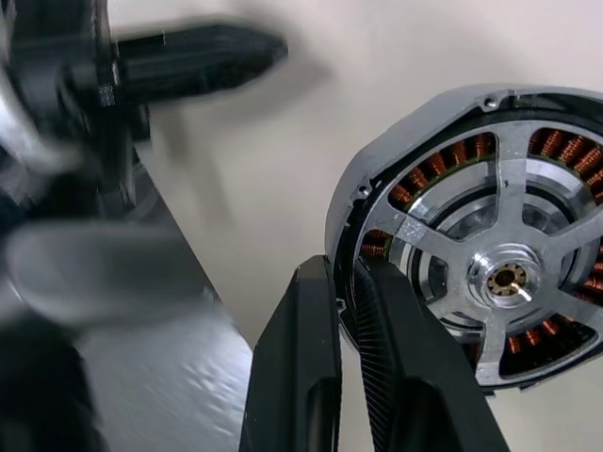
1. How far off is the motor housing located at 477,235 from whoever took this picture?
8.6 centimeters
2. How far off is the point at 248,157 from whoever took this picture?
19.1 centimeters
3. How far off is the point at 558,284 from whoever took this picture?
9.3 centimeters
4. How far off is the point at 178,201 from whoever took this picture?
19.9 centimeters
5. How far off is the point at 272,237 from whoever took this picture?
18.2 centimeters
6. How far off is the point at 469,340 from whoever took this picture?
9.4 centimeters
